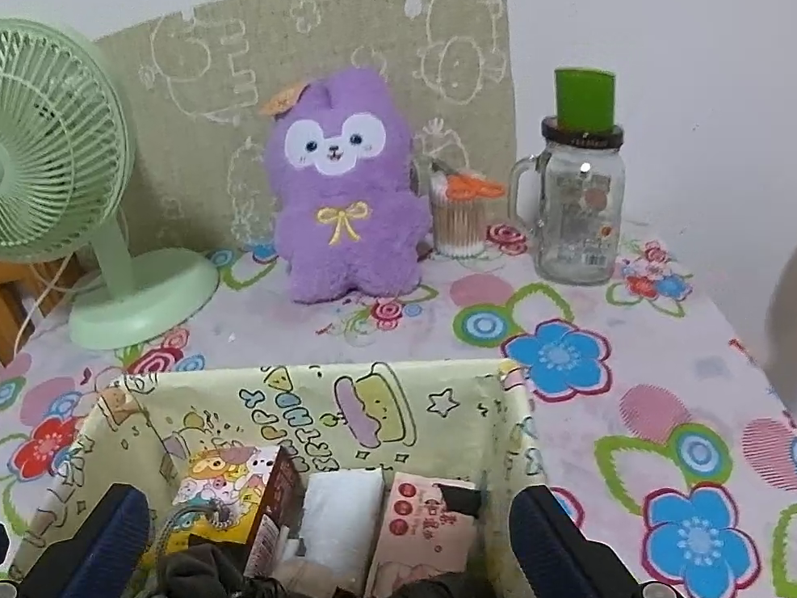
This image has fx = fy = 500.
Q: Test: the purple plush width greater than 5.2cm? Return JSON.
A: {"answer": true}
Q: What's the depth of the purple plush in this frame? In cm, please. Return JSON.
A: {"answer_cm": 41.2}
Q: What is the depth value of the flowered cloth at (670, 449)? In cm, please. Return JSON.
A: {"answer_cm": 25.7}
